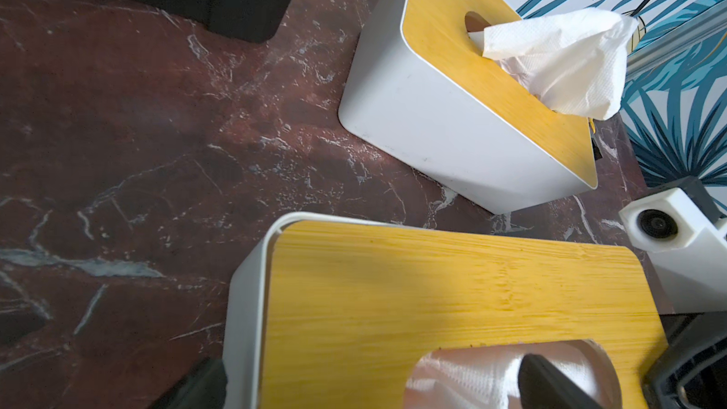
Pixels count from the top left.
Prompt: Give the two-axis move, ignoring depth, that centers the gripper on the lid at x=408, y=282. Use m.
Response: right by 0.014 m, up by 0.004 m

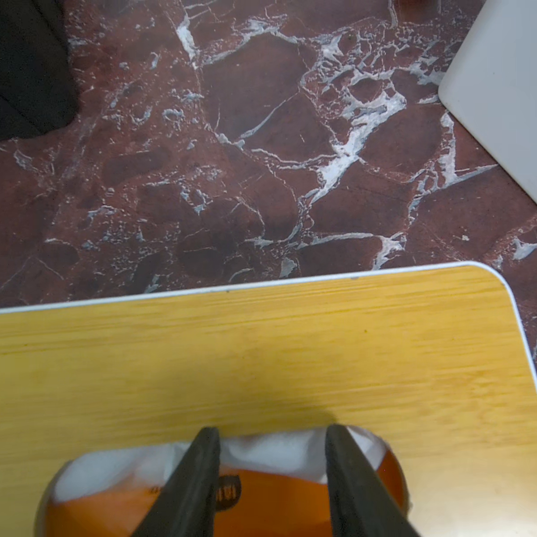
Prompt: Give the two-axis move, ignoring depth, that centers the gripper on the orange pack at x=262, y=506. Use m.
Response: left by 0.003 m, down by 0.020 m

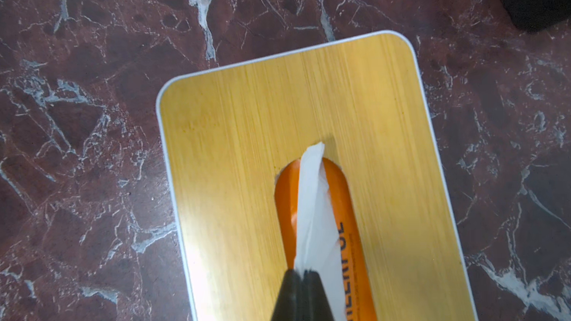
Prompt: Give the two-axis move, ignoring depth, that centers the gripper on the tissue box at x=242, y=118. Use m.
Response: left by 0.031 m, up by 0.040 m

